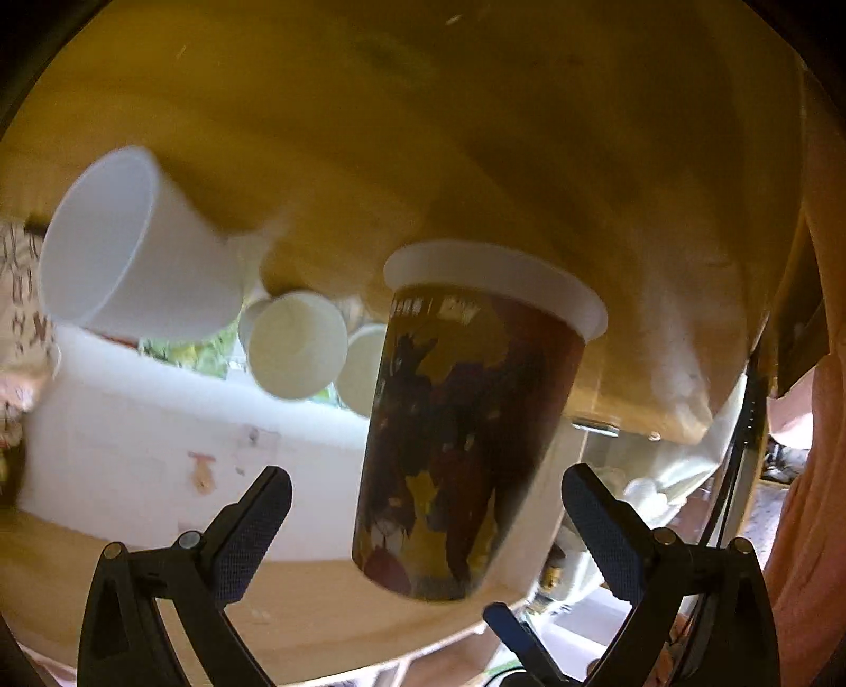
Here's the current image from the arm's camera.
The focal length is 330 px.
Question: Does the tan cup at (489, 327) measure wider than 10 cm across?
Answer: no

